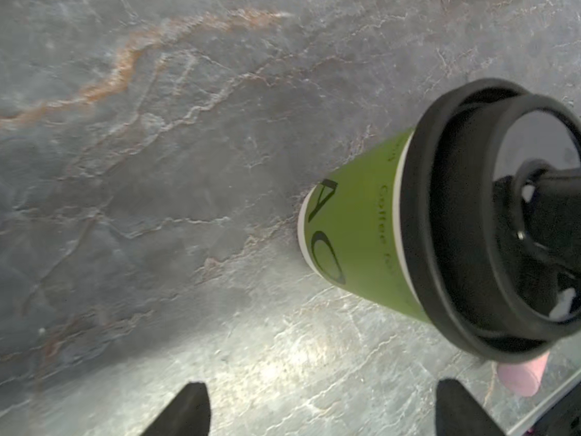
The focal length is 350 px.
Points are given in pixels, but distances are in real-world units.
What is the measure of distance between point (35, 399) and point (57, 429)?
0.57 inches

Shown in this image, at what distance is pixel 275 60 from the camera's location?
0.202 metres

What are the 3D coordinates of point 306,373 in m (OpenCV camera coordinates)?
(0.010, 0.081, 0.198)

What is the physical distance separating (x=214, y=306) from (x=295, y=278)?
0.046m

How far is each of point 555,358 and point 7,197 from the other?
1.314ft

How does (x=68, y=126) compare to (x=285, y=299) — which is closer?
(x=68, y=126)

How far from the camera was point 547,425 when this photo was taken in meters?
0.276

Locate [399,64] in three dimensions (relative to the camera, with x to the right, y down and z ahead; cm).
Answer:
(7.9, -10.3, 24.2)

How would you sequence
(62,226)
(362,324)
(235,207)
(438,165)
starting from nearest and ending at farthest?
1. (438,165)
2. (62,226)
3. (235,207)
4. (362,324)

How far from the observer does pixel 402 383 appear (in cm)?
22.5

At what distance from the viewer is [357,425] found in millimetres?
209

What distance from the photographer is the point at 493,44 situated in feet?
0.950

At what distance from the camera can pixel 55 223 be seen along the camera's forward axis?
15.5 centimetres

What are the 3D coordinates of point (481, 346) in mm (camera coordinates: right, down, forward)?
(56, 35, 99)

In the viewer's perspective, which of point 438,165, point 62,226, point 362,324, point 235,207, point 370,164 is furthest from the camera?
point 362,324

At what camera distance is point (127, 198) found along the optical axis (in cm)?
16.7

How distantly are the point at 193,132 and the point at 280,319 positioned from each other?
0.103 meters

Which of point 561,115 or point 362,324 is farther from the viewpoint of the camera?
point 362,324

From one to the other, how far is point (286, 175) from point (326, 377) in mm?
111

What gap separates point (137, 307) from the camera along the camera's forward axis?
16.6 cm

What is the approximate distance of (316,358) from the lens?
201 millimetres

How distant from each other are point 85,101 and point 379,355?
205 millimetres

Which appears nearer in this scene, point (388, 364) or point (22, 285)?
point (22, 285)
